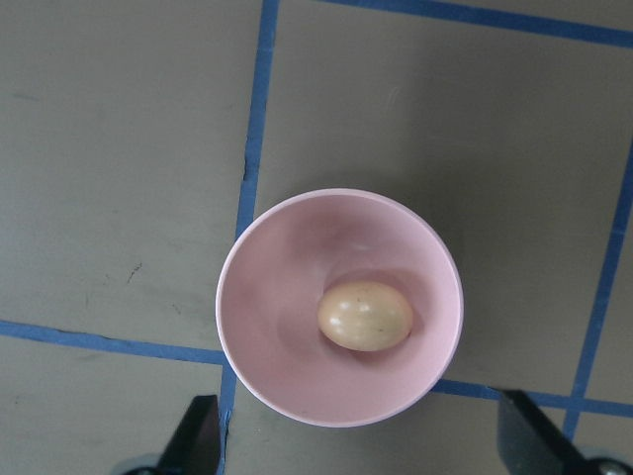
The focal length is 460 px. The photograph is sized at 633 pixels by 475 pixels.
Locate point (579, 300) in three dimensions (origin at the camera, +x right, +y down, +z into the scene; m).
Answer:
(0.172, 0.042, 0.304)

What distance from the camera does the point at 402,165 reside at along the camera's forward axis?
29.1 cm

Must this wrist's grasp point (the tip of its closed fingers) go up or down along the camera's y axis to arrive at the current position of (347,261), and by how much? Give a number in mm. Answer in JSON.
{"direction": "up", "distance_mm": 42}

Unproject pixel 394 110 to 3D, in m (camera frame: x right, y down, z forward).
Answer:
(0.046, -0.079, 0.285)

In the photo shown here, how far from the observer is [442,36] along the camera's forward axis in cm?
27.8

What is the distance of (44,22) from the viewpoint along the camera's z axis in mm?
279

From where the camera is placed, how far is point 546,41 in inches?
10.92

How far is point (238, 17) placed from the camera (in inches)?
10.91

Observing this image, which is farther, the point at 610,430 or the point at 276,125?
the point at 610,430

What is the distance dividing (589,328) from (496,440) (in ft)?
0.334

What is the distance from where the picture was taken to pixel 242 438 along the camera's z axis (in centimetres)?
32.4

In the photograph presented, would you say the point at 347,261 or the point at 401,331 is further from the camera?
the point at 347,261

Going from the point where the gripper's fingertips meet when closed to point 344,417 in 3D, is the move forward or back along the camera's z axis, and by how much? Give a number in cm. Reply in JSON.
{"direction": "forward", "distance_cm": 11.2}

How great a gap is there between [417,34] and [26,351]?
0.333m

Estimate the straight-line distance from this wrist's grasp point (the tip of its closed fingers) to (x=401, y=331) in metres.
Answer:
0.119

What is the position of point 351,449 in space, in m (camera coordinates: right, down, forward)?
(0.022, 0.151, 0.324)

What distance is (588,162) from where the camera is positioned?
0.289 m

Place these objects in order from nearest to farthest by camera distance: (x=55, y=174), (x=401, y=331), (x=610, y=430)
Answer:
(x=401, y=331)
(x=55, y=174)
(x=610, y=430)

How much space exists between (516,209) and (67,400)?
33.2 cm

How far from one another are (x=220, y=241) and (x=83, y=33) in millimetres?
152

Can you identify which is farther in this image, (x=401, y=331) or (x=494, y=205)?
(x=494, y=205)

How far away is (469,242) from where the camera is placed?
29.9 cm

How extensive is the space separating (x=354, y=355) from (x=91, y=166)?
8.27 inches

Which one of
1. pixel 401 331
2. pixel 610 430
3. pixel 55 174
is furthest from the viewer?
pixel 610 430

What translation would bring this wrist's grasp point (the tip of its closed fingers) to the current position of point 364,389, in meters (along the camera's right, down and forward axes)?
(0.016, 0.037, 0.126)

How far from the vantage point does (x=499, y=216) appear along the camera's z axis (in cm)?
29.5

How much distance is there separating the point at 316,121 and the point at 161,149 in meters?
0.100
